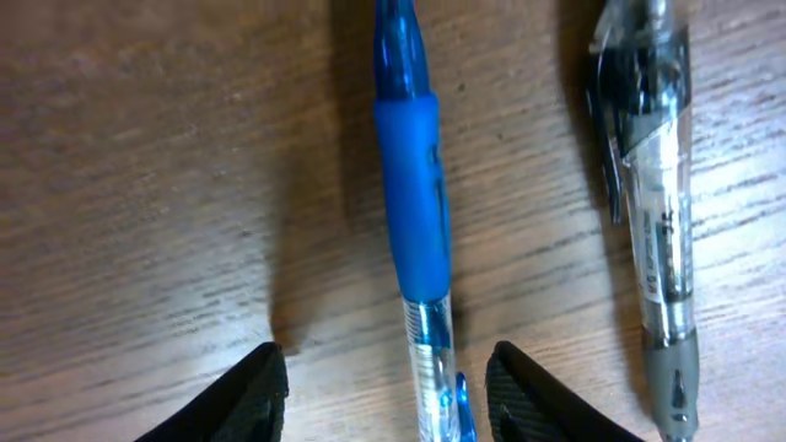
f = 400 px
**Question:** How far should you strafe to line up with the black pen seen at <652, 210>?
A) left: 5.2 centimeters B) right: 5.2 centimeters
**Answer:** B) right: 5.2 centimeters

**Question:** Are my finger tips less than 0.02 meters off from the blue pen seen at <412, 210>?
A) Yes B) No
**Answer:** B) No

